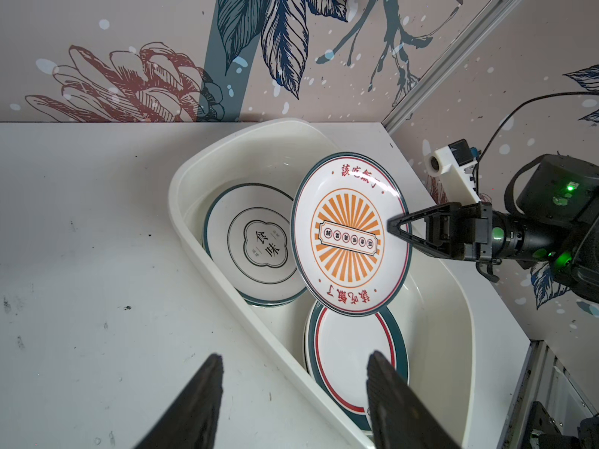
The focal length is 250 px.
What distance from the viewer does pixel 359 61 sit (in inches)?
22.50

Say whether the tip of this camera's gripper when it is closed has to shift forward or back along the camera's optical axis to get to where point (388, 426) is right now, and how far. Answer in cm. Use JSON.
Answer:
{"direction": "back", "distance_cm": 1.7}

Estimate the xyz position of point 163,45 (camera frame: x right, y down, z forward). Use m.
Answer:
(-0.188, -0.232, 0.339)

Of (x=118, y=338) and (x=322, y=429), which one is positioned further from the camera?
(x=322, y=429)

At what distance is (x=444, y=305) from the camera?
0.465 meters

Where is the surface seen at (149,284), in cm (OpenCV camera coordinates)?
(-18.0, 6.7, 30.0)

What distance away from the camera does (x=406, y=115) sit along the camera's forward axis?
2.716 ft

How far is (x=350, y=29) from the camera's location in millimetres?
484

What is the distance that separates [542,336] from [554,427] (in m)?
0.233

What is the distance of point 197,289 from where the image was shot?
1.064 feet

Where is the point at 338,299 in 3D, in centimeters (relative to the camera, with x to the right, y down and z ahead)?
(4.3, 7.8, 28.3)

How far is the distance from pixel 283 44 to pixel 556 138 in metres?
0.641

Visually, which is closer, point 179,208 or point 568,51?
point 179,208

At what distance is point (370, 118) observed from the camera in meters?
0.805

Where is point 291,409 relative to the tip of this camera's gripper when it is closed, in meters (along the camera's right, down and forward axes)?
(-0.008, 0.165, 0.224)

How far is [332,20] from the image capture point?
0.447 meters

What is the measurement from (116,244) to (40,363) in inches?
4.79

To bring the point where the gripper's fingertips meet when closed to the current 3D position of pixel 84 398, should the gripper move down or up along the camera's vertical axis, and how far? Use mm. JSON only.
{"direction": "down", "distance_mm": 102}

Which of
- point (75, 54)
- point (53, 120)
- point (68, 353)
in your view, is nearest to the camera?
point (68, 353)

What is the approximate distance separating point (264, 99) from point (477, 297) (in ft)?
2.184

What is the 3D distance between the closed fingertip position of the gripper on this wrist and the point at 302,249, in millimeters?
174

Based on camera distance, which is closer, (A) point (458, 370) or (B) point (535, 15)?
(A) point (458, 370)

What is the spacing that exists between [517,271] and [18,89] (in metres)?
1.057

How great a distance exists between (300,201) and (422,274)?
335 millimetres

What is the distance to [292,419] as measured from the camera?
31.4cm

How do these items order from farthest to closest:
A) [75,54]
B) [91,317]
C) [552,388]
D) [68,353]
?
[552,388] → [75,54] → [91,317] → [68,353]

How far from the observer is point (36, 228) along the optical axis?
0.270 metres
